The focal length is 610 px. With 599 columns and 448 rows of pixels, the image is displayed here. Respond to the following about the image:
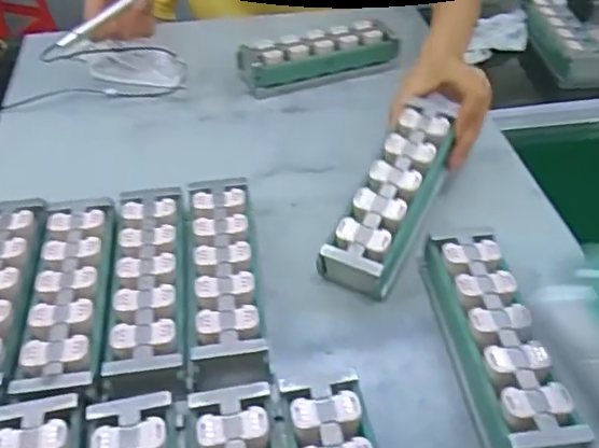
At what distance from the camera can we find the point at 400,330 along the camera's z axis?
1.632 ft

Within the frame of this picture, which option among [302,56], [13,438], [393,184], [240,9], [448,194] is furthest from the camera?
[240,9]

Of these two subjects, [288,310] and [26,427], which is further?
[288,310]

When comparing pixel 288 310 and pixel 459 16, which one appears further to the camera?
pixel 459 16

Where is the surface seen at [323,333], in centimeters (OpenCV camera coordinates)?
(1.9, 8.8, 49.1)

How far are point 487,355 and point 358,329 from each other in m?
0.113

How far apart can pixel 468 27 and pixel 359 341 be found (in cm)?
39.1

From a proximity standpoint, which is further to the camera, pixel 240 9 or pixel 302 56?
pixel 240 9

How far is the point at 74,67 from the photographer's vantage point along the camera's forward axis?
79.4 cm

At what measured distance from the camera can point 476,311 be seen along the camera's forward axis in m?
0.439

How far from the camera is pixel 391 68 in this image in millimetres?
765

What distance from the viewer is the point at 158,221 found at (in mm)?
523

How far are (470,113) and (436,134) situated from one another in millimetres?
37

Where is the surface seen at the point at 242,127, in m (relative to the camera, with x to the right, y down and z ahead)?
(-0.067, -0.114, 0.720)

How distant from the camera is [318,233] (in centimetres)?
57.5

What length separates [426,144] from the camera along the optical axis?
0.543 metres

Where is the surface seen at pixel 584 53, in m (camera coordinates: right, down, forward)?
(0.371, -0.222, 0.795)

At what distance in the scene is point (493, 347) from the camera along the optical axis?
0.420 m

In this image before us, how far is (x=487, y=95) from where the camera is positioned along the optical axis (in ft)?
1.828

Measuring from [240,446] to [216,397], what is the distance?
0.128 ft

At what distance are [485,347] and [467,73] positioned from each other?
26.2 centimetres

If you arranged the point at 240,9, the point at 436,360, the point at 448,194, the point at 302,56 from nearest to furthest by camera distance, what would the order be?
the point at 436,360, the point at 448,194, the point at 302,56, the point at 240,9

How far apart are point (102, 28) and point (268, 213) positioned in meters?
0.306
